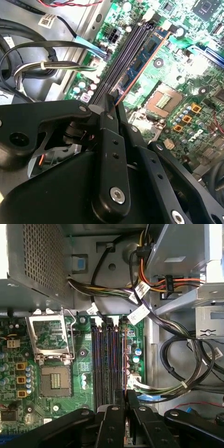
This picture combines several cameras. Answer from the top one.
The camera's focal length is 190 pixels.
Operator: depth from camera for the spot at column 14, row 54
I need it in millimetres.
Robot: Approximately 209 mm
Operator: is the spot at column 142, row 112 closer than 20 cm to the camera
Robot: No
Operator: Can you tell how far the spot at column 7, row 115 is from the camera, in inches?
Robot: Approximately 2.9 in
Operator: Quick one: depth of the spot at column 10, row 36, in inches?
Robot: Approximately 7.8 in
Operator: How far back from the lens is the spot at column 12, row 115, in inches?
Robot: Approximately 2.9 in
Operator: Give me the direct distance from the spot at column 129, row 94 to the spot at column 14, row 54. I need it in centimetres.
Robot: Approximately 14.8 cm
